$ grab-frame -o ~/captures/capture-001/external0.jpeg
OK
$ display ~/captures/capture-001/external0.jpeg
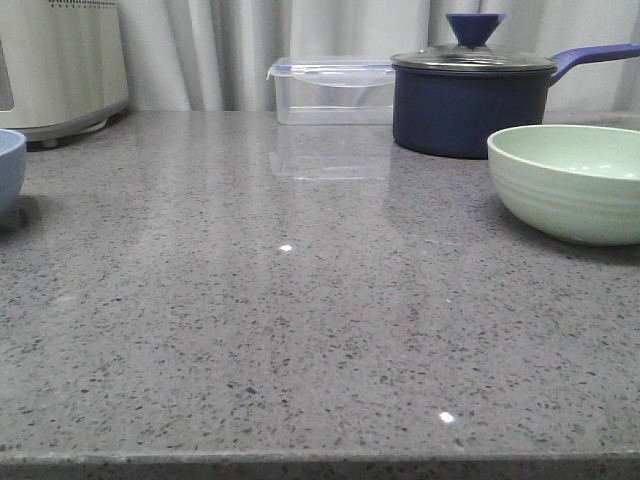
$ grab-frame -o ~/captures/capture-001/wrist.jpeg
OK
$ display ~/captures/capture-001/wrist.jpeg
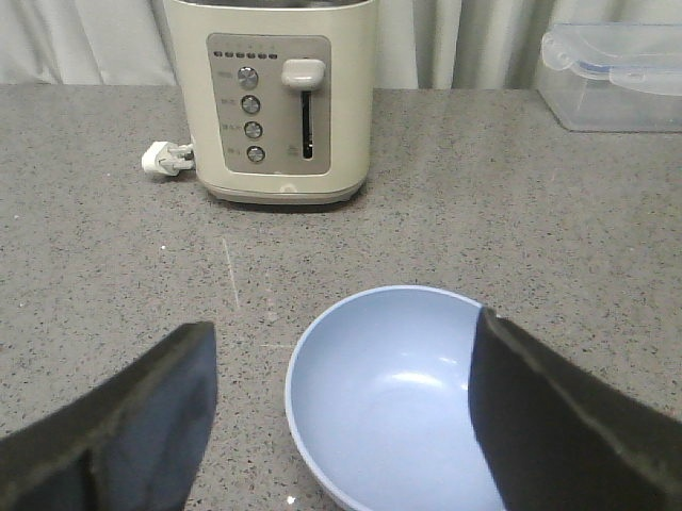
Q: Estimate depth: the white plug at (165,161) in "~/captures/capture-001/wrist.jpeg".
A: 471 mm
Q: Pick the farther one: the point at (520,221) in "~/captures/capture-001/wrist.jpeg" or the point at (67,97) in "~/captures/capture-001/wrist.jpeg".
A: The point at (67,97) in "~/captures/capture-001/wrist.jpeg"
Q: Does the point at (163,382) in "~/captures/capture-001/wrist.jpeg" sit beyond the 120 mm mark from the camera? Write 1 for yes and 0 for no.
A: 0
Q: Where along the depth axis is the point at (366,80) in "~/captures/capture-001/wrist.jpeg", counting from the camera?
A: 382 mm
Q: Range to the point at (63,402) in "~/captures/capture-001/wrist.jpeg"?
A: 311 mm
